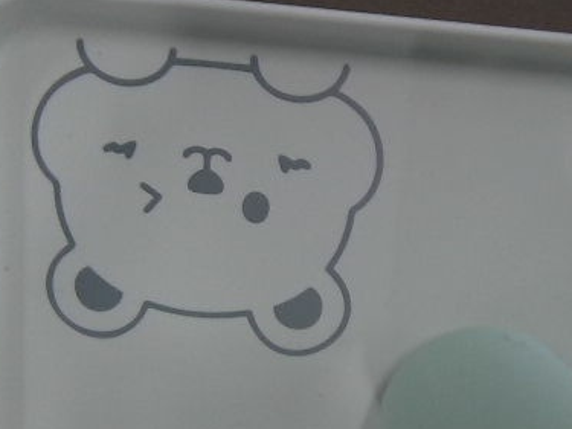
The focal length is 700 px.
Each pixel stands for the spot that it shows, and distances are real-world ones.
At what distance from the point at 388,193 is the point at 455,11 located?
55mm

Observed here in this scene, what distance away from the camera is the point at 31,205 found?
0.21 meters

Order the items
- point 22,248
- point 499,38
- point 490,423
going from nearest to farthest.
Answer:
point 490,423 → point 499,38 → point 22,248

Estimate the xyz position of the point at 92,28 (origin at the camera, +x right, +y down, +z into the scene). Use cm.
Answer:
(-5.4, -5.2, 20.1)

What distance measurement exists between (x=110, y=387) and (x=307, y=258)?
0.246 ft

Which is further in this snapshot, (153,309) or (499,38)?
(153,309)

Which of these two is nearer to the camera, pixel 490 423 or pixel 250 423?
pixel 490 423

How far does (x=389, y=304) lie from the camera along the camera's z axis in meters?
0.22

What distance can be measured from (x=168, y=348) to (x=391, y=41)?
0.12m

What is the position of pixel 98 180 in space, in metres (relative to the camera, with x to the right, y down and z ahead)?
(-0.055, -0.010, 0.212)

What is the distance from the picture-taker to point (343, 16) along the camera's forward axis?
194 mm

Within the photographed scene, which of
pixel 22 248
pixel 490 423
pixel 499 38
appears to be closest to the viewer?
pixel 490 423

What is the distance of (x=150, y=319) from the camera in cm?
22.0

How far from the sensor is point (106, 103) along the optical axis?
207 millimetres

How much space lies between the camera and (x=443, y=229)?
0.21 meters

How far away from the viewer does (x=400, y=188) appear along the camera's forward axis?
0.21 metres

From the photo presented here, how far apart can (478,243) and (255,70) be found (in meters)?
0.08

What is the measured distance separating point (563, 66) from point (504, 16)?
0.073ft

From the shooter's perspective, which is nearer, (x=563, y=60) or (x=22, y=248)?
(x=563, y=60)

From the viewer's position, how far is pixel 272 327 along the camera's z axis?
8.63 inches

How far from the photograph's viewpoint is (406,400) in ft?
0.66

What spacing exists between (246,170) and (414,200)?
0.05 metres

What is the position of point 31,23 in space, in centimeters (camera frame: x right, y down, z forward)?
(-7.1, -5.3, 20.0)
